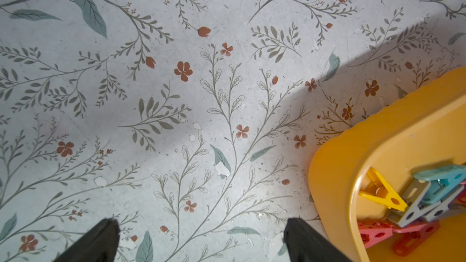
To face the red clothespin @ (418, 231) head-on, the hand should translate 8.5 inches right and 3.5 inches down.
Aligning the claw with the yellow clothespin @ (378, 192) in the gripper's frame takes 6.6 inches right and 2.0 inches down.
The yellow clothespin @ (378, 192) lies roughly 7.5 inches from the fingertips.
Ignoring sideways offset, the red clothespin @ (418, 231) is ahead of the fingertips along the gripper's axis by 2.4 inches.
